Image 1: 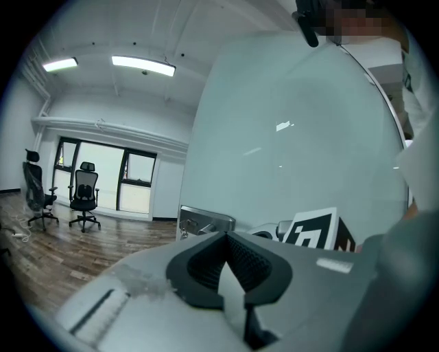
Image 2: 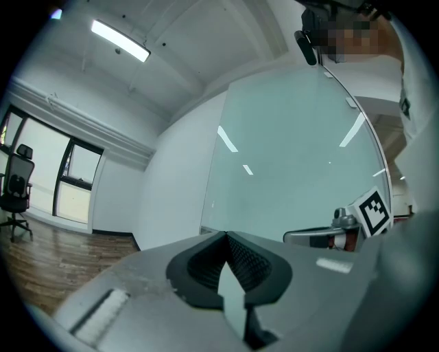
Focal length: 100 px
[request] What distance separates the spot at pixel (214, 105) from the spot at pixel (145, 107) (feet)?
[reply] about 7.8 ft
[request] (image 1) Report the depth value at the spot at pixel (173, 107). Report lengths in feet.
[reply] about 8.3 ft
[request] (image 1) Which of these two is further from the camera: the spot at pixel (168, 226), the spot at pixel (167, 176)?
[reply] the spot at pixel (167, 176)
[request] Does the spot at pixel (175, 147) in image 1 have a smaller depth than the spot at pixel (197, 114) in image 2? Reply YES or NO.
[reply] NO
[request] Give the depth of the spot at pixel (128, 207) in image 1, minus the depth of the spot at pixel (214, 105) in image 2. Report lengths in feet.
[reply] 4.2 ft
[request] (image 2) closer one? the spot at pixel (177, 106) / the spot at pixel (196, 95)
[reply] the spot at pixel (196, 95)
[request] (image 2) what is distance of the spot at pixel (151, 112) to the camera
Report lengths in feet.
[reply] about 7.1 ft
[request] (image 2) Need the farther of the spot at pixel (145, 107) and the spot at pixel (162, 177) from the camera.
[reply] the spot at pixel (145, 107)
